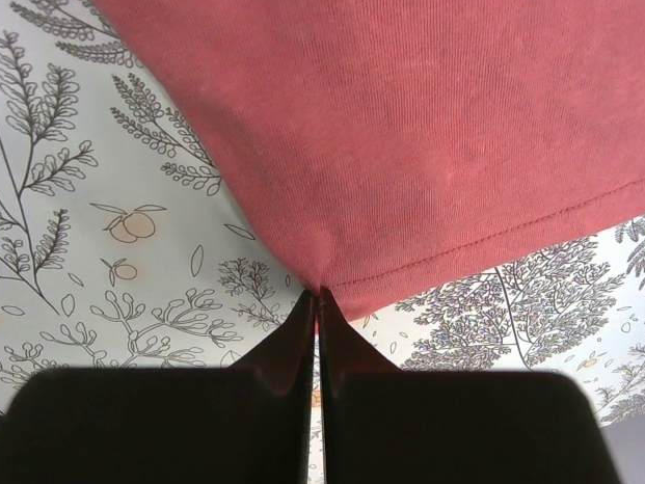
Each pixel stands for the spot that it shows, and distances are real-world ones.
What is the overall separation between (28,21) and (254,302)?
0.10 meters

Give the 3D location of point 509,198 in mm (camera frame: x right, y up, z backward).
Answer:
(63, 15, -138)

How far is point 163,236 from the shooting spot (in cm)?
12.5

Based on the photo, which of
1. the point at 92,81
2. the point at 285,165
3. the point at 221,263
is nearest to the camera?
the point at 92,81

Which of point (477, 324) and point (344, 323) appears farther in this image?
point (477, 324)

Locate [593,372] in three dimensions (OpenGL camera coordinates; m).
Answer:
(0.162, -0.078, -0.241)

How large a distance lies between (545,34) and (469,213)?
0.06 m

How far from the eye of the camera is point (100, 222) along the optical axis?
0.386 ft

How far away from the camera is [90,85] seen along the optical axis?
9.4 centimetres

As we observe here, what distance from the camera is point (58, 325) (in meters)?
0.14

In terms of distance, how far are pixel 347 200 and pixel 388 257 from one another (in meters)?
0.03

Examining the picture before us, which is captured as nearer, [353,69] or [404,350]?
[353,69]

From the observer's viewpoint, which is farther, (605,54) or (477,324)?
(477,324)

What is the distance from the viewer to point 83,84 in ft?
0.31

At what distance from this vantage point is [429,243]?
0.473 ft

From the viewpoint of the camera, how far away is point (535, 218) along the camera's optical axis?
5.77 inches

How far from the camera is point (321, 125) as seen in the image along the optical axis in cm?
11.0

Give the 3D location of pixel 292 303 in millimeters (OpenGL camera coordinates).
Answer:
(-11, -24, -156)

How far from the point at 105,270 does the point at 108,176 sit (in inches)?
1.42

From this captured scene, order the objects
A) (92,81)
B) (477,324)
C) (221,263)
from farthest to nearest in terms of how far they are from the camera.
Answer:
(477,324) → (221,263) → (92,81)

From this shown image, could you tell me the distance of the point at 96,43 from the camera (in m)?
0.09

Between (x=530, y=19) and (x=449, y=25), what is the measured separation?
2.2 centimetres

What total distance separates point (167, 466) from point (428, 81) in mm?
105
